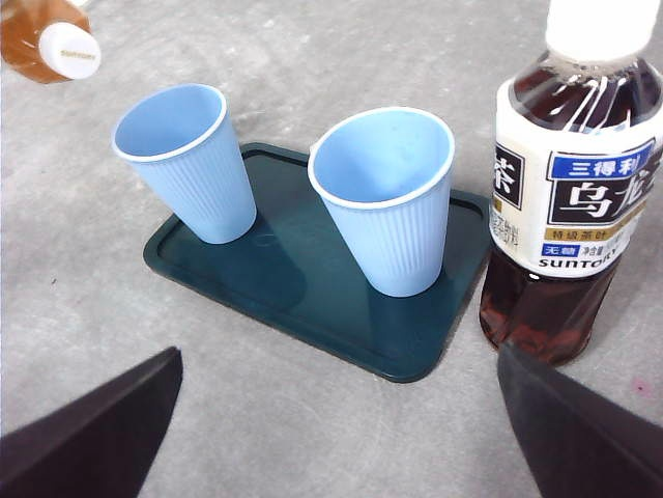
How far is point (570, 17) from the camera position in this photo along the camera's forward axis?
0.144 m

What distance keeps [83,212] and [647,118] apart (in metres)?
0.473

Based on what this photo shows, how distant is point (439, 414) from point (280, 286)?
0.147 m

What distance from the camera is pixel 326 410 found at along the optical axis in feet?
0.964

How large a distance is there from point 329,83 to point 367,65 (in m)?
0.047

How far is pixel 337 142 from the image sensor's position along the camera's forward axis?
0.942 ft

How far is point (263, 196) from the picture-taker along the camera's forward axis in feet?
1.381

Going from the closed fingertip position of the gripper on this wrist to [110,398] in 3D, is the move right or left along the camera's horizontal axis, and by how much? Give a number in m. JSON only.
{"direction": "left", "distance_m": 0.046}

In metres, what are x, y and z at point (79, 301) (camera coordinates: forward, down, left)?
(0.394, 0.045, 0.218)

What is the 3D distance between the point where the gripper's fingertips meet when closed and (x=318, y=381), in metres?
0.193

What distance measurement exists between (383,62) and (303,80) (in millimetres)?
92

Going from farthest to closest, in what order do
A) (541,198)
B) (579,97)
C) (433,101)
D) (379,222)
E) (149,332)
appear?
(433,101) > (149,332) > (379,222) > (541,198) > (579,97)

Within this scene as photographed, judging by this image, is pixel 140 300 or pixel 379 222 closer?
pixel 379 222

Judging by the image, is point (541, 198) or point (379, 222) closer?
point (541, 198)

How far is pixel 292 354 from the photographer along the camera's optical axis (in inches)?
12.71

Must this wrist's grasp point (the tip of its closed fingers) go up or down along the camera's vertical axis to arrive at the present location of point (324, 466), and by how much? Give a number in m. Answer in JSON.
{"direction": "down", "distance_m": 0.098}

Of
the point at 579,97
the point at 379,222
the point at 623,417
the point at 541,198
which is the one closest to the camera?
the point at 623,417

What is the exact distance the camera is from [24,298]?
0.410 metres

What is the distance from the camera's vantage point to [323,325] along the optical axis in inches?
12.86

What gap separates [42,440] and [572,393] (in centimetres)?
9.6

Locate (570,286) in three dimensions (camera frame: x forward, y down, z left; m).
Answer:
(0.211, 0.018, -0.103)

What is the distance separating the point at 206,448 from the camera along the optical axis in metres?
0.295

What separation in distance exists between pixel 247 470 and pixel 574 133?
25.1 centimetres

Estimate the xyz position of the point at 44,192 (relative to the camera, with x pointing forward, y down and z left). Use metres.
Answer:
(0.501, -0.059, 0.315)

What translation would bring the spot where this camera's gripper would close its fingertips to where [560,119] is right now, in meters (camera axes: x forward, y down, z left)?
(0.035, -0.073, -0.073)

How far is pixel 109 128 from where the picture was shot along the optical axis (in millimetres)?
552

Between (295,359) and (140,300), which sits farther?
(140,300)
